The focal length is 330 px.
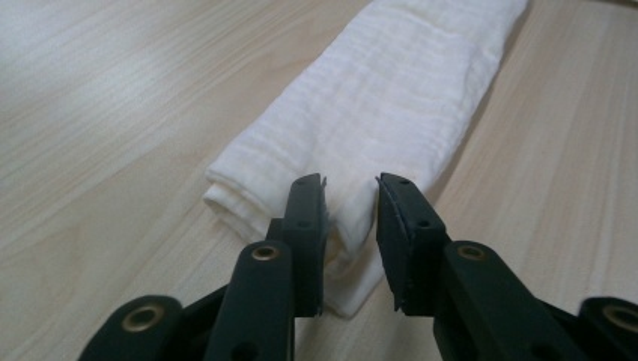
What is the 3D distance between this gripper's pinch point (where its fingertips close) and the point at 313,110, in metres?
0.041

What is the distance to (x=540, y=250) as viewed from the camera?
12.6 cm

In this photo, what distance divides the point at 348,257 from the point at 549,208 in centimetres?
9.6

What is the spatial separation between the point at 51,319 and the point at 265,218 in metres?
0.083

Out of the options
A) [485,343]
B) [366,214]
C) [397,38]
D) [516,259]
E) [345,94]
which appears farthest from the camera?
[397,38]

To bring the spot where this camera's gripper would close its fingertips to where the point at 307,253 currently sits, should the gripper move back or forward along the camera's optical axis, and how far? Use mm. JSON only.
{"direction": "back", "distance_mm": 41}

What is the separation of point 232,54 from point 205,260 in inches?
4.60

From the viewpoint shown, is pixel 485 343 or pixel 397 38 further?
pixel 397 38

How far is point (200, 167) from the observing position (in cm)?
14.2

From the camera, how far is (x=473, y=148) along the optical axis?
15.1cm

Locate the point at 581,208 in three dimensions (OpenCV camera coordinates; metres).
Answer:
(0.110, 0.012, 0.136)

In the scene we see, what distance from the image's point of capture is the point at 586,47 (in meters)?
0.193

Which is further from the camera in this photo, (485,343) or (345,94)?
(345,94)

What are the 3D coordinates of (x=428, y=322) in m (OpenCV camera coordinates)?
(0.037, 0.049, 0.112)

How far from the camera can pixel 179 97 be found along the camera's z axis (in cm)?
16.3

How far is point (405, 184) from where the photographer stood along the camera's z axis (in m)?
0.094

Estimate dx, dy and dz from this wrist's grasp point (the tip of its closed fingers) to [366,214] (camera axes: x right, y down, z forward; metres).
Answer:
(0.005, 0.003, -0.011)

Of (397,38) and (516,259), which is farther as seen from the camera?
(397,38)

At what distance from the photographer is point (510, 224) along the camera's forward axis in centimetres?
13.2

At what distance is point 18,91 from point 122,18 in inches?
2.76

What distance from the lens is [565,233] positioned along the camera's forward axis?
13.0cm

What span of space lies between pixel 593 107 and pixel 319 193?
16.7 cm

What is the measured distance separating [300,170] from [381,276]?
4.9cm

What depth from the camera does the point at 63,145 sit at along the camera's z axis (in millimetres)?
146

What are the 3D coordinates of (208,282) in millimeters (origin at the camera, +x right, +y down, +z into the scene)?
(-40, 36, 117)

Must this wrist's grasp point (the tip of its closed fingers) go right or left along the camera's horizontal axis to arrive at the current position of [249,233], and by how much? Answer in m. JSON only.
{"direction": "left", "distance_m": 0.032}

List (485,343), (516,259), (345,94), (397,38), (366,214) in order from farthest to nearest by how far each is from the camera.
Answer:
(397,38), (345,94), (516,259), (366,214), (485,343)
